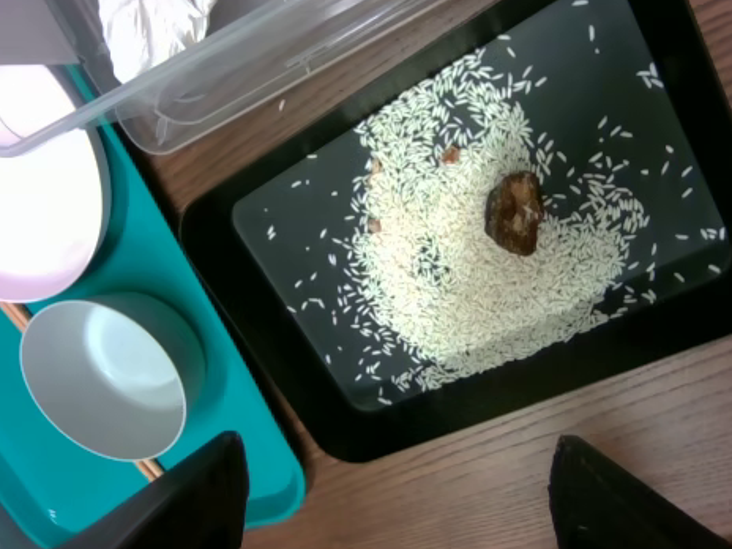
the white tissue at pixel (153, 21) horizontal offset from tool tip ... left 4.7 inches
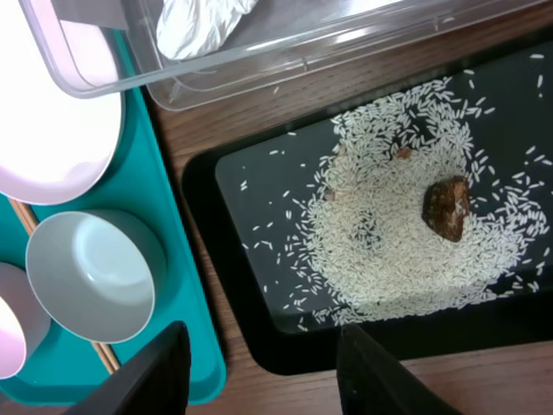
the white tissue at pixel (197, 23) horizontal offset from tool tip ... left 1.6 inches
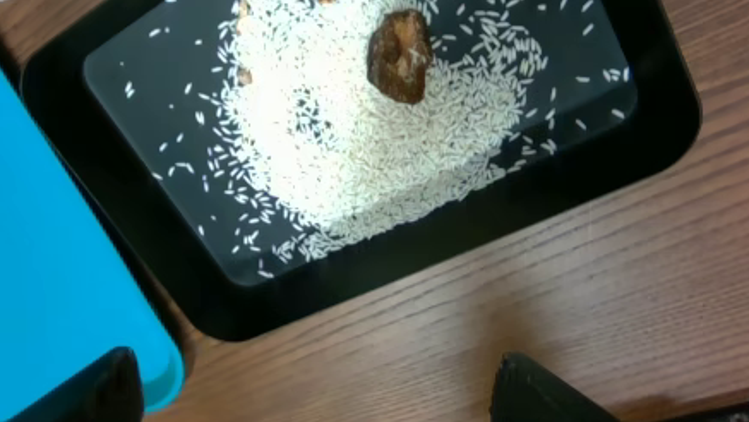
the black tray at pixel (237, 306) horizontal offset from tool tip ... left 1.9 inches
